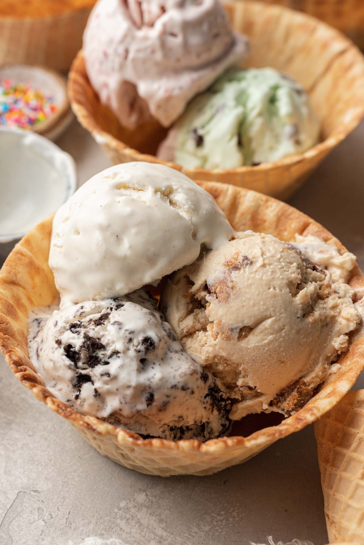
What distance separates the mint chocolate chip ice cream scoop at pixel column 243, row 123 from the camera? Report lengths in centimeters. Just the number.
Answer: 31.0
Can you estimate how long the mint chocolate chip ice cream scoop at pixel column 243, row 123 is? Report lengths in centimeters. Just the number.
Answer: 6.0
